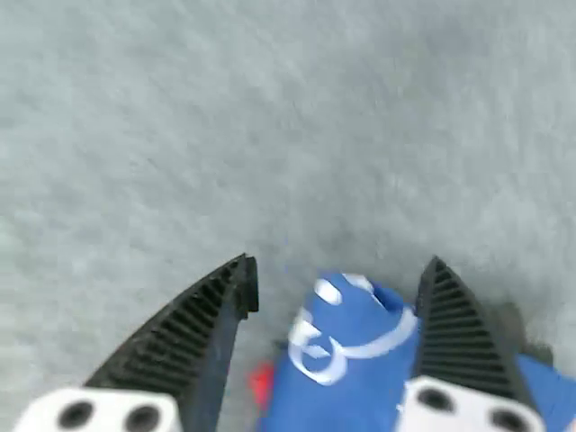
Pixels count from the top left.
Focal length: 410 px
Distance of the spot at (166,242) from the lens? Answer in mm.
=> The depth is 250 mm.
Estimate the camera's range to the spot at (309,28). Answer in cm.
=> Around 24.3 cm.
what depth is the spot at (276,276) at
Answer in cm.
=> Depth: 25.8 cm.
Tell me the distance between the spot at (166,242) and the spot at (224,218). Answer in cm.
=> 3.8 cm or so.
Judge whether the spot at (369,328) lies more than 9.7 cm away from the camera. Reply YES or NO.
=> YES
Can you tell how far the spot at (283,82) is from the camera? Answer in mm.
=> It's about 244 mm away.
